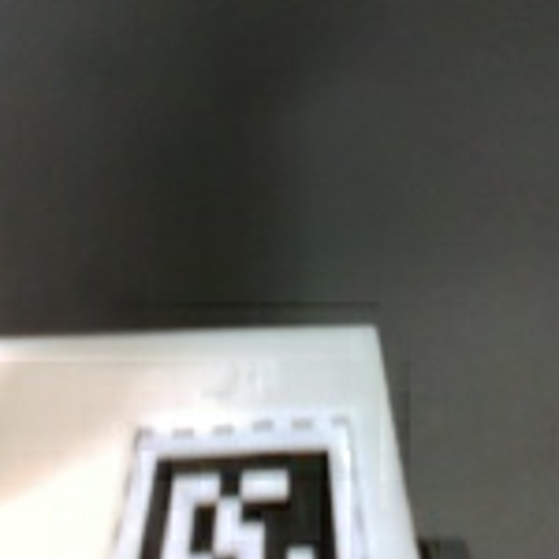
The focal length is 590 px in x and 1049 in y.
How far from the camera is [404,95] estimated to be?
0.123 meters

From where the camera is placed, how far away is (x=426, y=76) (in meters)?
0.122

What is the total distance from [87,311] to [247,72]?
4.7 centimetres

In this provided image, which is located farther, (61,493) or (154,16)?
(154,16)

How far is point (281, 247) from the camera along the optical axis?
0.130 metres

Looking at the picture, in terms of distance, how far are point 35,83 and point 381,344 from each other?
0.081m

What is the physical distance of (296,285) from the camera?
0.132 metres

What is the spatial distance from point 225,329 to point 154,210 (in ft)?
0.071

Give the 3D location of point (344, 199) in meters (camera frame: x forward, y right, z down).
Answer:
(0.128, 0.014, -0.010)

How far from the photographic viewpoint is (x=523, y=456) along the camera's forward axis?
142 mm

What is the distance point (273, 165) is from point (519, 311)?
0.060 metres

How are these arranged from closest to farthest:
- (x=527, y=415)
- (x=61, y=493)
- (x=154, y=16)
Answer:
(x=61, y=493) → (x=154, y=16) → (x=527, y=415)

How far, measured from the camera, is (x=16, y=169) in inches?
4.91

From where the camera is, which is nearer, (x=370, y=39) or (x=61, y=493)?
(x=61, y=493)

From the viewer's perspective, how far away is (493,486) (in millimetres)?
144

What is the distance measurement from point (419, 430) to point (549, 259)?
0.121 ft

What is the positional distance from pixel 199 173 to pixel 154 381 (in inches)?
1.59

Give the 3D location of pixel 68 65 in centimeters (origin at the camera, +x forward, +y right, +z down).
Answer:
(12.0, -4.3, -2.4)

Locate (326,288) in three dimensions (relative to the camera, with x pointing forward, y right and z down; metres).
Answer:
(0.132, 0.010, 0.001)

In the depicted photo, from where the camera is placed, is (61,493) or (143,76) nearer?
(61,493)

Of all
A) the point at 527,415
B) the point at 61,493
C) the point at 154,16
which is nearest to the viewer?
the point at 61,493

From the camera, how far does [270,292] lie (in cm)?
13.2

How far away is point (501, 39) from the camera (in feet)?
0.397
